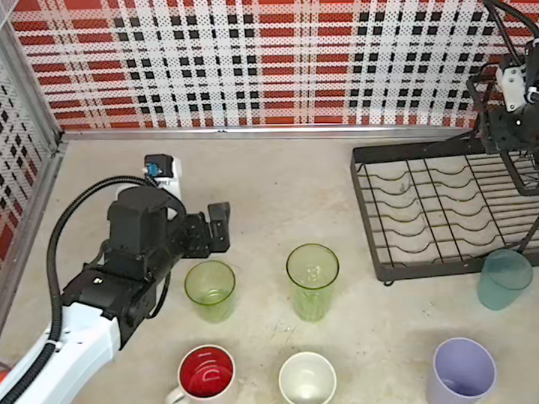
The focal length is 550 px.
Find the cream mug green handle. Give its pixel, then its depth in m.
(308, 381), 0.871 m
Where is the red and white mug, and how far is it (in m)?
(205, 372), 0.866 m
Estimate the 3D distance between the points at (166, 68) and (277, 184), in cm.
34.0
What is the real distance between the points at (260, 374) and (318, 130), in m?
0.608
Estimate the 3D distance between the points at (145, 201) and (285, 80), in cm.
64.5
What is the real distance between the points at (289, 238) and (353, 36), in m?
0.425
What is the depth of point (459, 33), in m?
1.101
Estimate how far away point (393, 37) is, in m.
1.110
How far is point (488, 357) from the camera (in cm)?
77.9
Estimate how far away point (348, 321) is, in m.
0.955
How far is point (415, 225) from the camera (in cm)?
105.4
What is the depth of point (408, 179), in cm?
112.7
